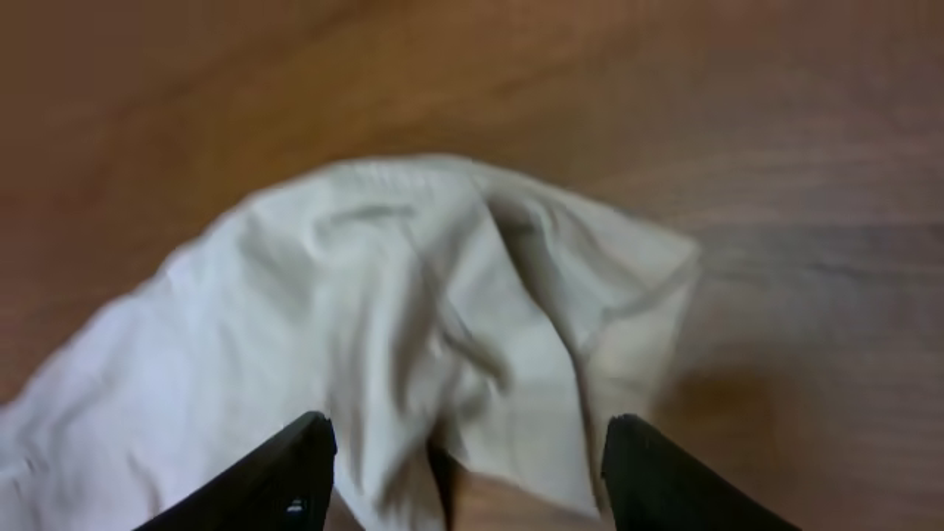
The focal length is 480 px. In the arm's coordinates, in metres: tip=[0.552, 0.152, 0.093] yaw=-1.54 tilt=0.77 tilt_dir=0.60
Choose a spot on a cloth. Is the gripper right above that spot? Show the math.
Cloth: pixel (421, 297)
Going straight down, the gripper lands at: (582, 404)
Offset right in the picture ≈ -0.040 m
Offset up in the picture ≈ 0.035 m
Picture right, in the arm's axes = (cos(yaw), sin(yaw)) = (cos(-1.54), sin(-1.54)) = (0.031, -1.000)
Picture up, in the arm's axes = (-sin(yaw), cos(yaw)) = (1.000, 0.031)
Move = offset right × picture right + offset up × picture up = -0.040 × (0.031, -1.000) + 0.035 × (1.000, 0.031) = (0.034, 0.041) m
Goal = tip + move = (0.552, 0.152) + (0.034, 0.041) = (0.586, 0.193) m
Distance to move = √(0.034² + 0.041²) = 0.053 m
Lined up (within 0.02 m)? 0.053 ≥ 0.02, so no
